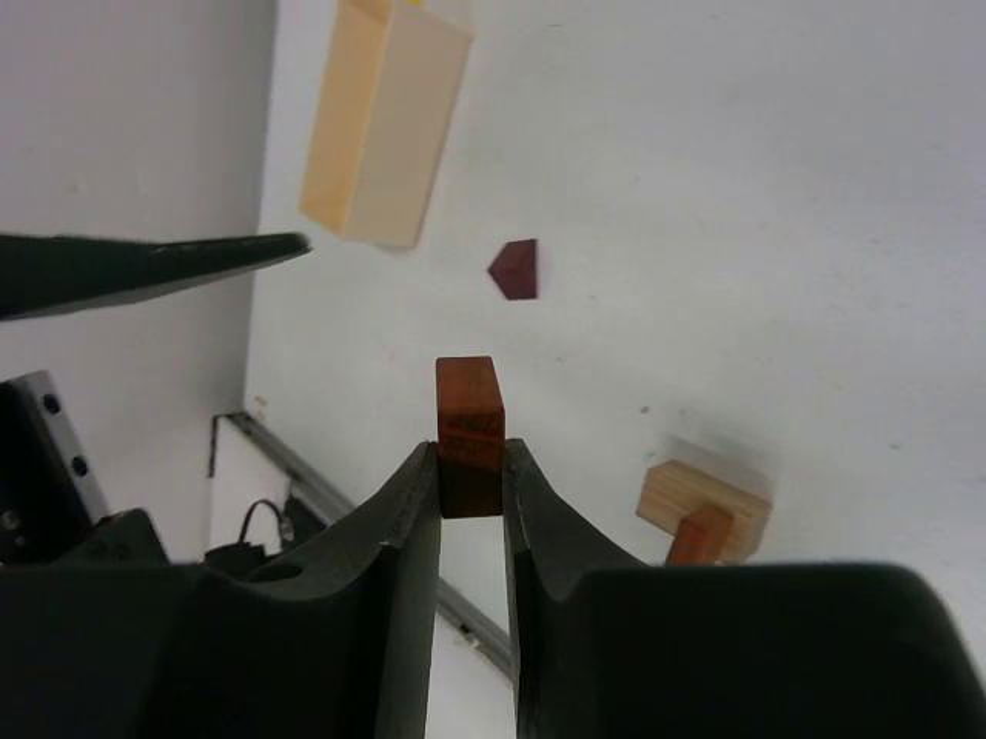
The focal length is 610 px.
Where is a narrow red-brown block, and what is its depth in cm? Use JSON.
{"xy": [470, 404], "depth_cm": 13.5}
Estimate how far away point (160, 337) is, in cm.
74.4
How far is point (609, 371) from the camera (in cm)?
37.9
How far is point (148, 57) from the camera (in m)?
0.644
